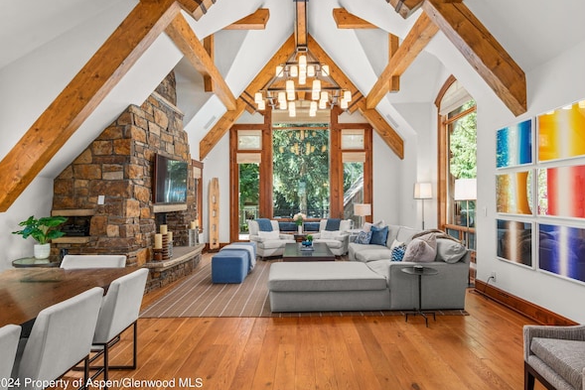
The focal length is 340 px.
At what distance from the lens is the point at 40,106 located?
3.70 metres

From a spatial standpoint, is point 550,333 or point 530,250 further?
point 530,250

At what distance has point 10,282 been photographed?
7.89 feet

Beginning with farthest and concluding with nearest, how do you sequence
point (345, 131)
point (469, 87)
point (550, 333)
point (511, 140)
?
1. point (345, 131)
2. point (469, 87)
3. point (511, 140)
4. point (550, 333)

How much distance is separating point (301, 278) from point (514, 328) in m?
2.23

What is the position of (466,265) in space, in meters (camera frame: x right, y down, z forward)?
(2.03, 0.82, 3.99)

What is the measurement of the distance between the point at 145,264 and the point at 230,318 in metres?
1.68

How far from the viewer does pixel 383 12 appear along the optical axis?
4927 mm

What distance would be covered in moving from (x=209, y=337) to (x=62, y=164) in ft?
9.82

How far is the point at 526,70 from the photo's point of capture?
3.75 meters

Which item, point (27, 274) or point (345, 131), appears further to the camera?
point (345, 131)

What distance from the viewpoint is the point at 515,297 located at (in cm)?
394

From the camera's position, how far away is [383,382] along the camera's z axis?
97.4 inches

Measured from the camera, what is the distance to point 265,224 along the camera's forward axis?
26.5 feet

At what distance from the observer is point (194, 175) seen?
8068 millimetres

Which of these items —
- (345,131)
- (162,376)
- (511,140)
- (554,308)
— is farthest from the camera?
(345,131)

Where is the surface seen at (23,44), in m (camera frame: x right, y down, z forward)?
(-2.72, -1.53, 3.54)

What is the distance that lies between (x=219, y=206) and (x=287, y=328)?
5.82 m

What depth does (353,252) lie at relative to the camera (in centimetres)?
637

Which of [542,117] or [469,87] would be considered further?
[469,87]

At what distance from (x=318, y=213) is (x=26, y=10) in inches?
283

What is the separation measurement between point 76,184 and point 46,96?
1303mm

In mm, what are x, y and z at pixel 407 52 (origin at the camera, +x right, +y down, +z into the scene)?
(1707, -2118, 5030)
